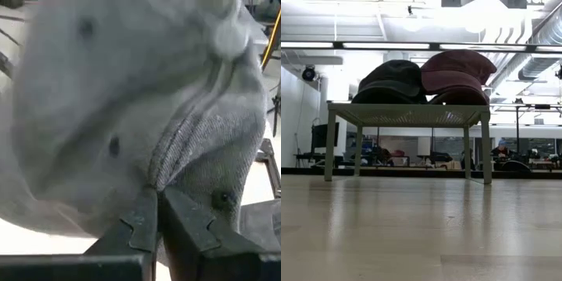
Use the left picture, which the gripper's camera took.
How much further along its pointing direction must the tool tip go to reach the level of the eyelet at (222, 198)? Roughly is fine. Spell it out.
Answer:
One centimetre
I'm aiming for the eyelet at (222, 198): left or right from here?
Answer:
Right
